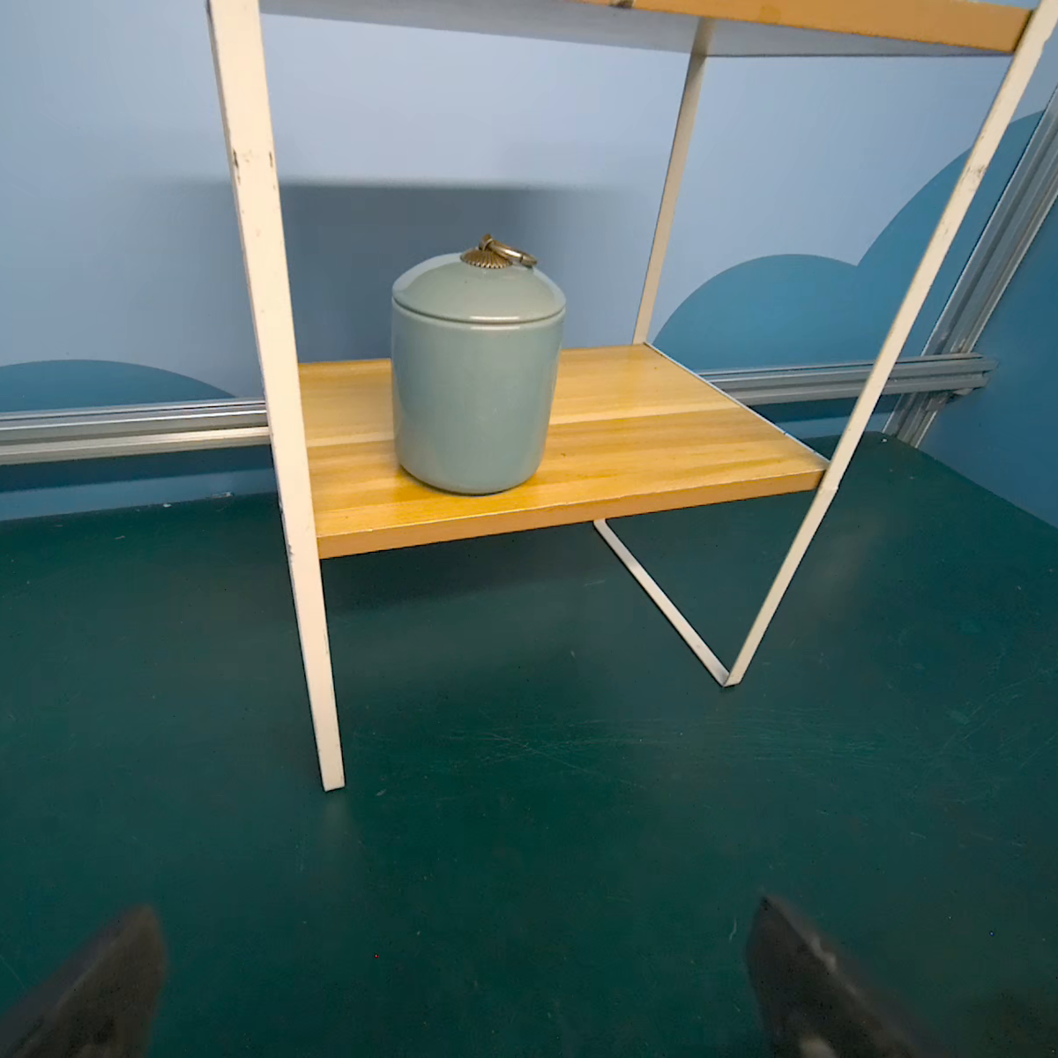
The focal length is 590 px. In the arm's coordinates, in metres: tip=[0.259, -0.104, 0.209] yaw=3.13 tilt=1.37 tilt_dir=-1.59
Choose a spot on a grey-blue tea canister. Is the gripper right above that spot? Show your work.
Grey-blue tea canister: at (478, 310)
Going straight down, the gripper lands: below the image
Error right in the image ≈ 0.007 m
Error up in the image ≈ 0.186 m
Image right, in the arm's axes = (cos(yaw), sin(yaw)) = (cos(3.13), sin(3.13)) = (-1.000, 0.012)
Image up, in the arm's axes = (-sin(yaw), cos(yaw)) = (-0.012, -1.000)
Move = error right · image right + error up · image up = 0.007 · (-1.000, 0.012) + 0.186 · (-0.012, -1.000) = (-0.009, -0.186) m
Goal = tip + move = (0.259, -0.104) + (-0.009, -0.186) = (0.250, -0.290) m
Length of the move = √((-0.009)² + (-0.186)²) = 0.186 m
Lined up (within 0.02 m)? 0.186 ≥ 0.02, so no
